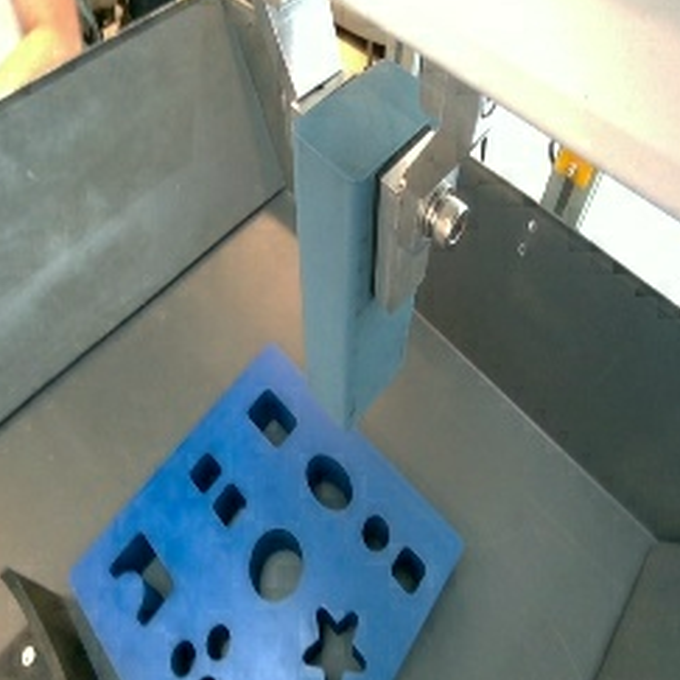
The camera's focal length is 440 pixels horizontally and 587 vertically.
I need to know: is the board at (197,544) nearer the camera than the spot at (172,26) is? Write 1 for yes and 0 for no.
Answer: 1
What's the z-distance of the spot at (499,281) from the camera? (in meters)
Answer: roughly 0.424 m
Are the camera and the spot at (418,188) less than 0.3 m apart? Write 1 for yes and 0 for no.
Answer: 1
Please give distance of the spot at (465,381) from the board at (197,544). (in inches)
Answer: roughly 11.6 in
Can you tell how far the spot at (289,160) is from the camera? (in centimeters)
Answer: roughly 58.6 cm
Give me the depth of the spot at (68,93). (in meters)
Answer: roughly 0.473 m
